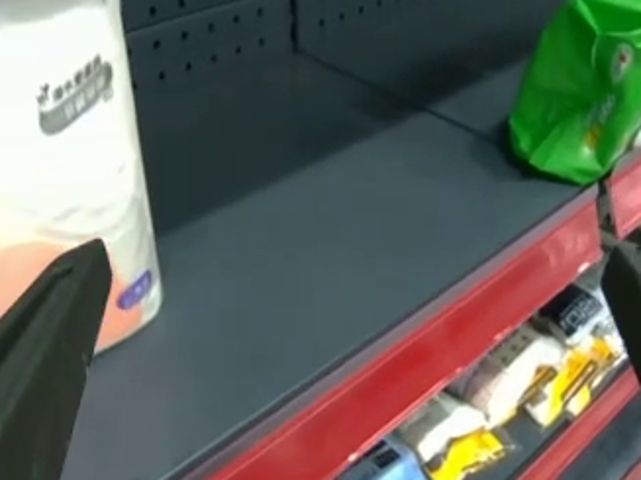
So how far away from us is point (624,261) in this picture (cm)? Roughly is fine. 12 cm
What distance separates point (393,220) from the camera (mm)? 384 mm
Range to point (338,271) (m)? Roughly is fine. 0.35 m
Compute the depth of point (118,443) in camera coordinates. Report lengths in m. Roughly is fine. 0.26 m
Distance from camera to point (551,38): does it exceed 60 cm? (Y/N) N
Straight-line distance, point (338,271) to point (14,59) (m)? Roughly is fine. 0.19 m
